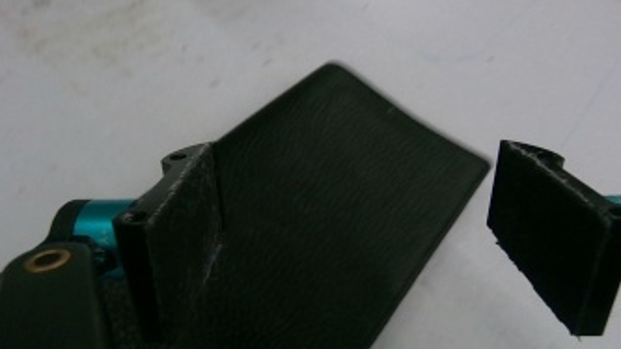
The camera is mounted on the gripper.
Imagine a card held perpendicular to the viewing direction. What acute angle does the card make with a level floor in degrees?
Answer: 37°
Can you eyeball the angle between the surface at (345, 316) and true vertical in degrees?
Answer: 88°
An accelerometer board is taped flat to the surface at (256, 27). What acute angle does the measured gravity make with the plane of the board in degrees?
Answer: 90°
